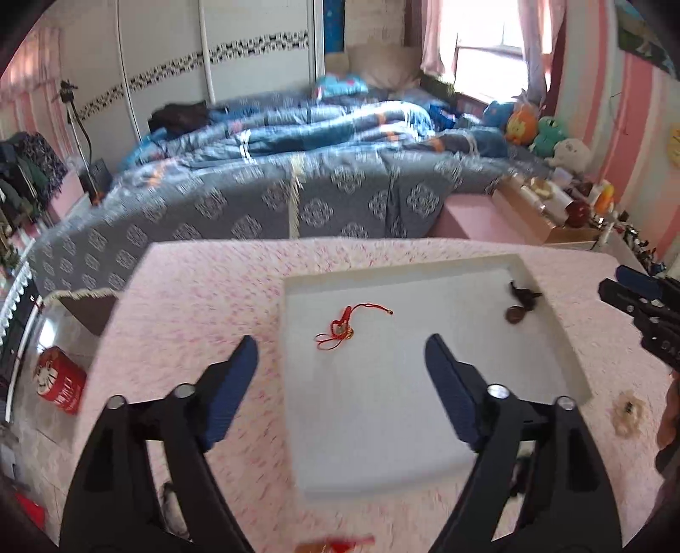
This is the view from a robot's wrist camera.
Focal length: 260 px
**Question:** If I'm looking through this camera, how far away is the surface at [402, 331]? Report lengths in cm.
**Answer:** 28.0 cm

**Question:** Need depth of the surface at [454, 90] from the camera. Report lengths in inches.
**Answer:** 56.2 in

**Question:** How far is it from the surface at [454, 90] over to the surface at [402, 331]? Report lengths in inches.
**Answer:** 76.4 in

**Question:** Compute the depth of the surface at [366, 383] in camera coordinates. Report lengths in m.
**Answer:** 0.240 m

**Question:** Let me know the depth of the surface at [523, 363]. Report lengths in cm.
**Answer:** 24.1 cm

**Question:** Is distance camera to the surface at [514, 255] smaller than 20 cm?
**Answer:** nope

